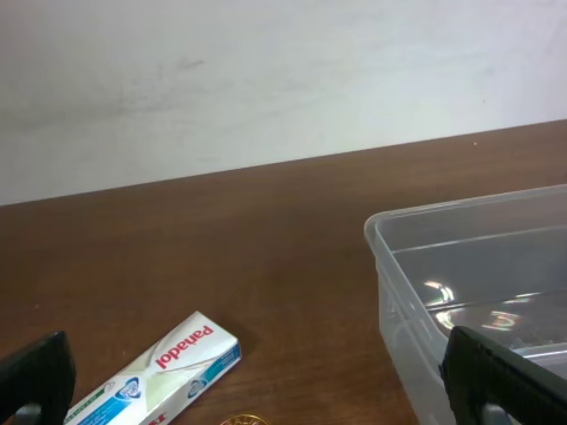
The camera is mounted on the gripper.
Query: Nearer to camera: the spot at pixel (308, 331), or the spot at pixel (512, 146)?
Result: the spot at pixel (308, 331)
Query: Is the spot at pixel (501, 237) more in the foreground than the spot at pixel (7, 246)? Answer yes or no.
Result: yes
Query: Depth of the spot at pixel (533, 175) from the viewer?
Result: approx. 50.7 centimetres
